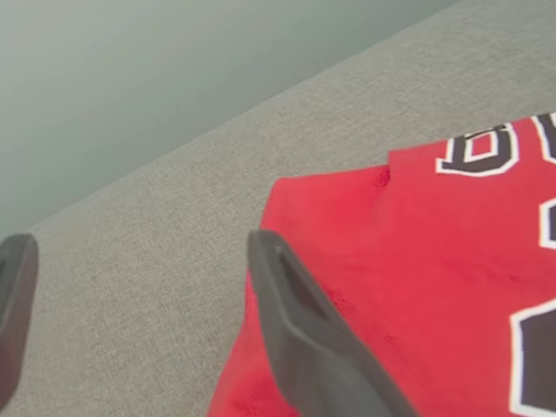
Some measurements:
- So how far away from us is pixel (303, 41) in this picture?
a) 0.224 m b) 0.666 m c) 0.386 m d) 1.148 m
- b
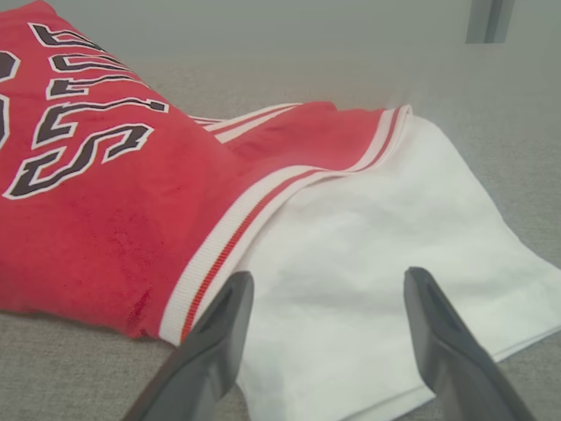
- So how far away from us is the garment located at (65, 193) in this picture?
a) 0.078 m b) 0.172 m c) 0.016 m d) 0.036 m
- b
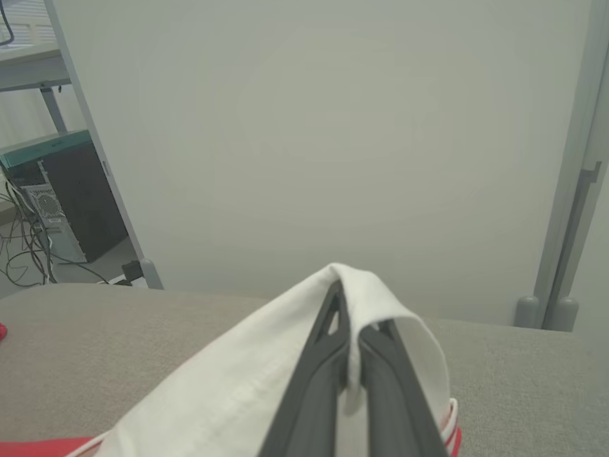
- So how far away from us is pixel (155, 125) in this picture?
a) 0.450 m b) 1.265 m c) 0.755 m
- c
